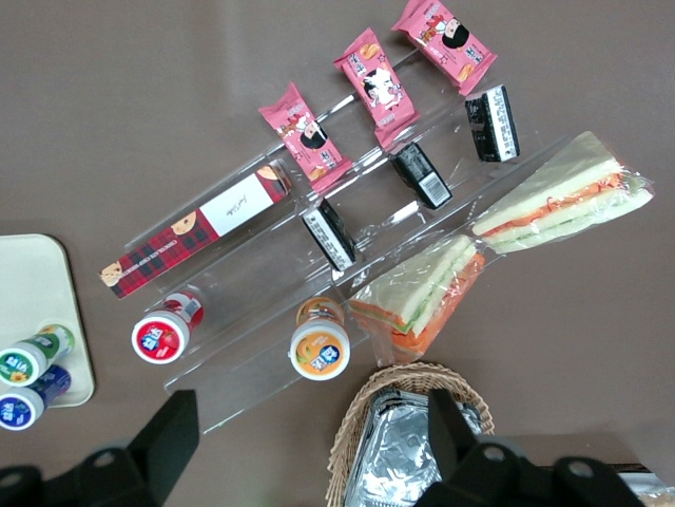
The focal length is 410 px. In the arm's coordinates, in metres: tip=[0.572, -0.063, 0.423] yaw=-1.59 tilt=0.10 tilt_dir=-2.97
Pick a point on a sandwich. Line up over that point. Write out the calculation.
Sandwich: pixel (582, 189)
Going straight down, the gripper lands at: (329, 244)
Error right in the image ≈ 0.217 m
Error up in the image ≈ 0.060 m
Image right, in the arm's axes = (cos(yaw), sin(yaw)) = (cos(-1.59), sin(-1.59)) = (-0.019, -1.000)
Image up, in the arm's axes = (-sin(yaw), cos(yaw)) = (1.000, -0.019)
Move = error right × image right + error up × image up = 0.217 × (-0.019, -1.000) + 0.060 × (1.000, -0.019) = (0.056, -0.218) m
Goal = tip + move = (0.572, -0.063) + (0.056, -0.218) = (0.628, -0.281) m
Distance to move = √(0.056² + (-0.218)²) = 0.225 m
Lined up before the move (within 0.02 m)? 0.225 ≥ 0.02, so no
